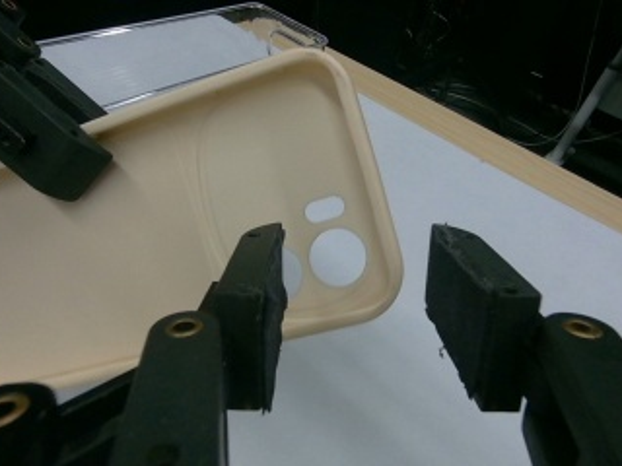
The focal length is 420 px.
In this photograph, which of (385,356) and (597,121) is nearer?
(385,356)

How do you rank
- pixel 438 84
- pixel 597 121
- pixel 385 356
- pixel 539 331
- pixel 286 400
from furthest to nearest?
pixel 438 84, pixel 597 121, pixel 385 356, pixel 286 400, pixel 539 331

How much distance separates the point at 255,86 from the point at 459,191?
0.865 feet

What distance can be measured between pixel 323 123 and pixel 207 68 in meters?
0.366

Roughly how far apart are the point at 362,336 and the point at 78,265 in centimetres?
15.5

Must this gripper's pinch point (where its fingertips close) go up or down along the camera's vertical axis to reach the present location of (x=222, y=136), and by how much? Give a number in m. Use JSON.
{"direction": "up", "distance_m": 0.038}

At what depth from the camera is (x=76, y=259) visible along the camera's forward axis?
14.7 centimetres

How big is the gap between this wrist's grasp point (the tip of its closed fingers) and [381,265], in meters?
0.018

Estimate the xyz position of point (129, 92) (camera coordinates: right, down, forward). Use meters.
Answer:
(-0.168, -0.131, 0.394)

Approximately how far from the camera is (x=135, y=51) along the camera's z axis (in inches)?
17.74

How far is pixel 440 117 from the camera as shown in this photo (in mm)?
469

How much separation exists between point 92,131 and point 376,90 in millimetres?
409

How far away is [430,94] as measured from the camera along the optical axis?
1.774m

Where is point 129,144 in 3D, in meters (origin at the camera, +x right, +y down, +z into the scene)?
(-0.059, -0.029, 0.137)

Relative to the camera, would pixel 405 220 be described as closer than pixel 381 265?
No

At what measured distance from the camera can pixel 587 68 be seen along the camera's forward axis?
4.880 feet

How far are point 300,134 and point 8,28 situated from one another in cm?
10.5

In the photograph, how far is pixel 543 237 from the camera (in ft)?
1.058

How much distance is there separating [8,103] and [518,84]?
5.844 ft

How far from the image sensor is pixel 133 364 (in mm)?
135

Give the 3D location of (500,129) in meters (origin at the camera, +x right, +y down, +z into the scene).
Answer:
(0.744, -0.408, 1.634)

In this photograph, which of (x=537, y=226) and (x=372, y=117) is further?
(x=372, y=117)

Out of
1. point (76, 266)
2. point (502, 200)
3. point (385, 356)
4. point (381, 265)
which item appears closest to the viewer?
point (381, 265)

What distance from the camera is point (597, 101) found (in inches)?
53.37

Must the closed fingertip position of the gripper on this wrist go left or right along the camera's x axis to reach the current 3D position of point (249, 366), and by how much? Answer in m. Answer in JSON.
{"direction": "left", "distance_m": 0.021}

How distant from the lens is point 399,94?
495mm

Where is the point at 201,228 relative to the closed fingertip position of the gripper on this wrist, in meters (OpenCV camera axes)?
(-0.046, -0.010, 0.025)
